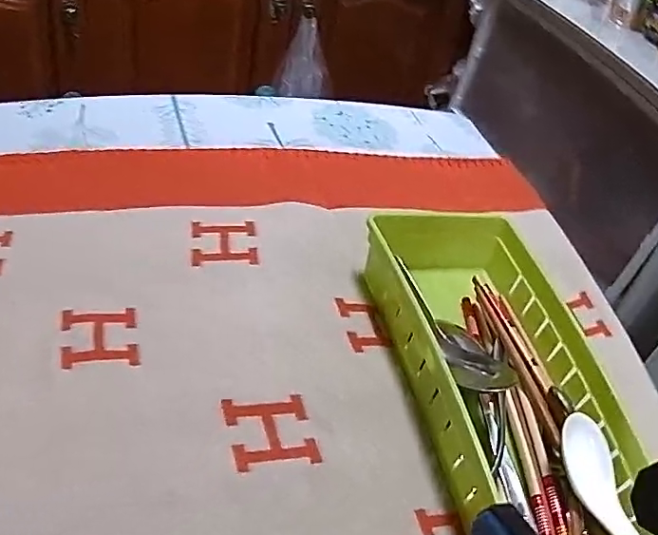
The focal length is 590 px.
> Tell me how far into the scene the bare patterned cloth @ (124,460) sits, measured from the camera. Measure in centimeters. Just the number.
26.8
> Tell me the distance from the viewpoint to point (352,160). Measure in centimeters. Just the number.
51.5
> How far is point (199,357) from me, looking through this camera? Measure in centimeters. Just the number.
32.6
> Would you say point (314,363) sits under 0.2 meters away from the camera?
No.
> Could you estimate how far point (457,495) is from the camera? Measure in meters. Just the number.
0.290
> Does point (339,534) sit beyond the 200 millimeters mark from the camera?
Yes.
